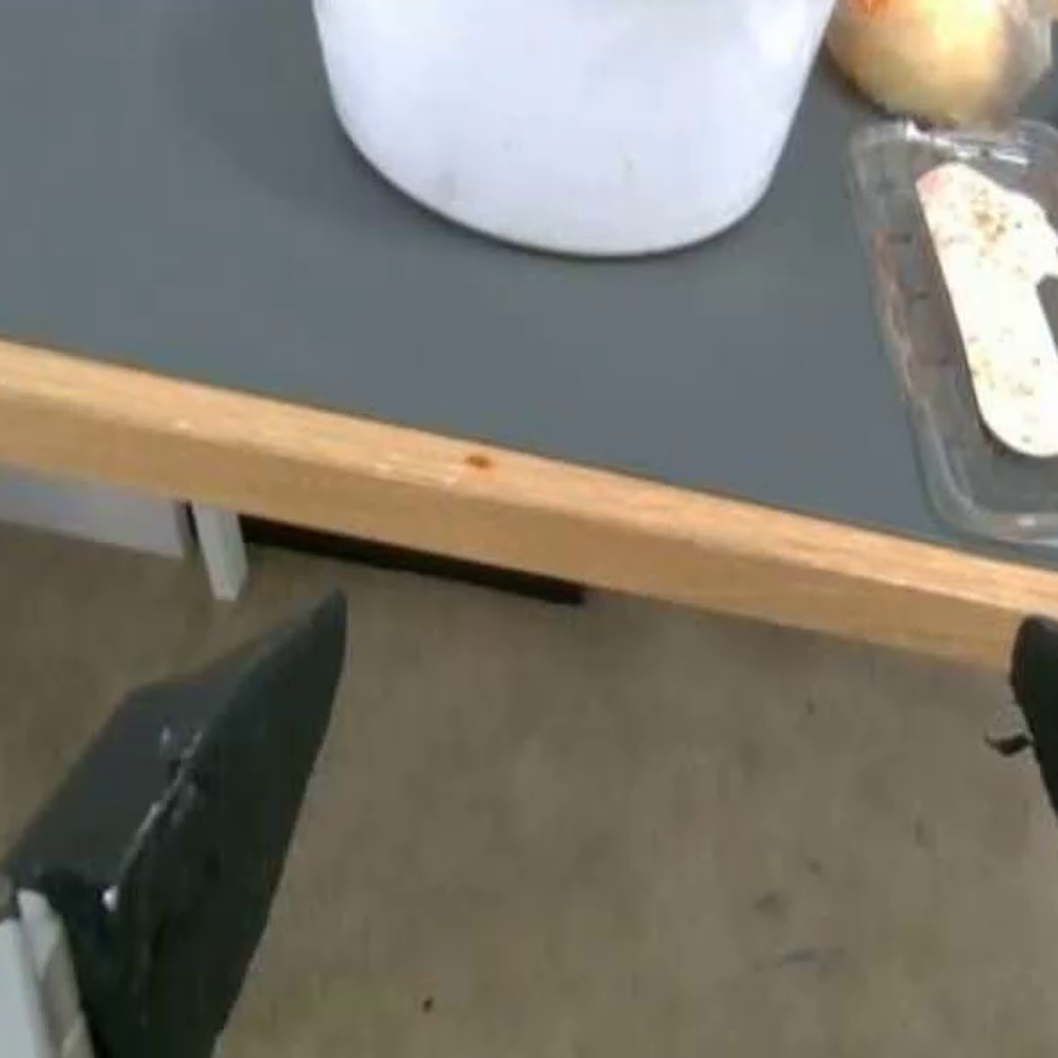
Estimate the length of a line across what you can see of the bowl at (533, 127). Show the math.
True size ≈ 17.3 cm
Edge pixels: (342, 127), (790, 127)
Size in pixels = 790 − 342 = 448 px
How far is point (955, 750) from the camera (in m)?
1.12
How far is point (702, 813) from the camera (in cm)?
100.1
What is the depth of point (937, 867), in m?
1.01
